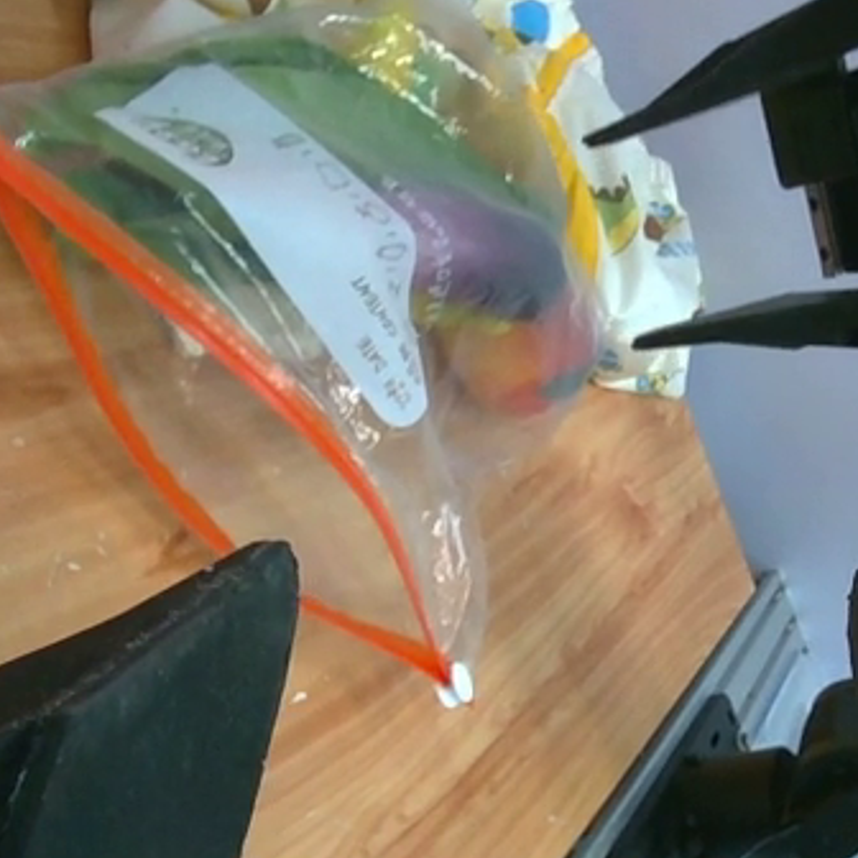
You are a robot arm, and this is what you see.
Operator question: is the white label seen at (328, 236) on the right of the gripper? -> No.
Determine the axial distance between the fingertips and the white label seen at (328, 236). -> 0.160 m.
